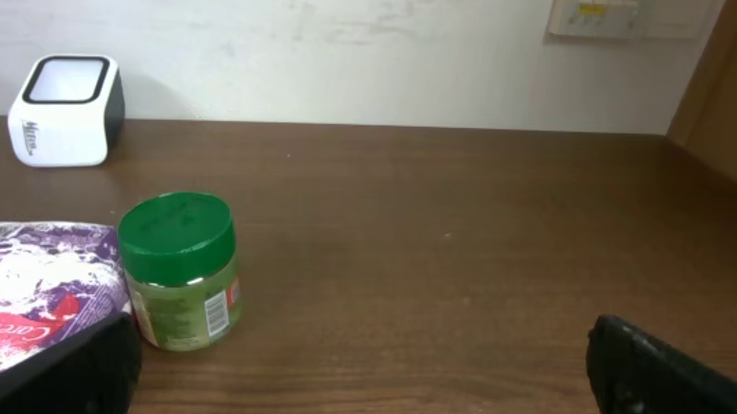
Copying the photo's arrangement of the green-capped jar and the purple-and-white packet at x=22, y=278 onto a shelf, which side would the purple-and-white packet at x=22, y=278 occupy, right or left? Left.
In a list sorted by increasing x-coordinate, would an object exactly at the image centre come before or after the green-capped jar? After.
